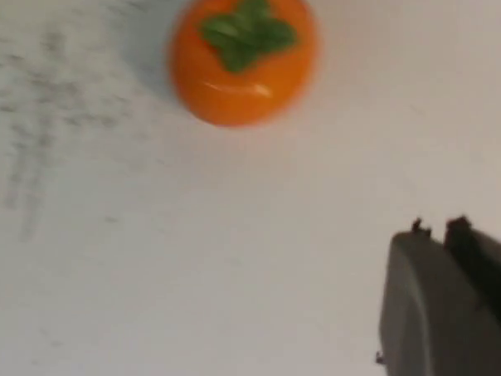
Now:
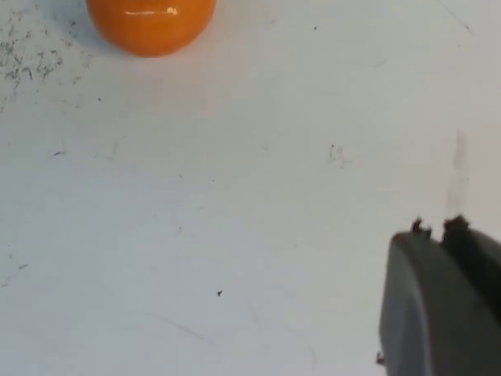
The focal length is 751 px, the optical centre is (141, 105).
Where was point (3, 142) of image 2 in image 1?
[57, 205]
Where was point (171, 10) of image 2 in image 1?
[260, 89]
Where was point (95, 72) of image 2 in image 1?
[168, 136]
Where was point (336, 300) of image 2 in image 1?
out of view
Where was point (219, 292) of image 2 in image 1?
out of view
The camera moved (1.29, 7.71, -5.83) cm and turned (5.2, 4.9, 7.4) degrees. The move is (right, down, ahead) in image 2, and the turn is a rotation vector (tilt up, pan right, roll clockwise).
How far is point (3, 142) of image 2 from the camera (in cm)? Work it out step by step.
Match in image 1: (57, 205)
Lens distortion: small
With the camera's turn undone = (57, 205) rotated by (-5.2, -4.9, -7.4) degrees = (8, 292)
Disparity in y = 292 - 142 = 150 px
Pixels from centre = 292 - 105 = 187 px
Depth = (focal length · move down - pixels from centre · move ahead) / disparity = (751 · 7.71 - 187 · (-5.83)) / 150 = (5790.21 - (-1090.21)) / 150 = 6880.42 / 150 = 45.9 cm
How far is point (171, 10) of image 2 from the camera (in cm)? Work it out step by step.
Match in image 1: (260, 89)
Lens distortion: small
With the camera's turn undone = (260, 89) rotated by (-5.2, -4.9, -7.4) degrees = (196, 146)
Disparity in y = 146 - 10 = 136 px
Pixels from centre = 146 - 105 = 41 px
Depth = (focal length · move down - pixels from centre · move ahead) / disparity = (751 · 7.71 - 41 · (-5.83)) / 136 = (5790.21 - (-239.03)) / 136 = 6029.24 / 136 = 44.3 cm
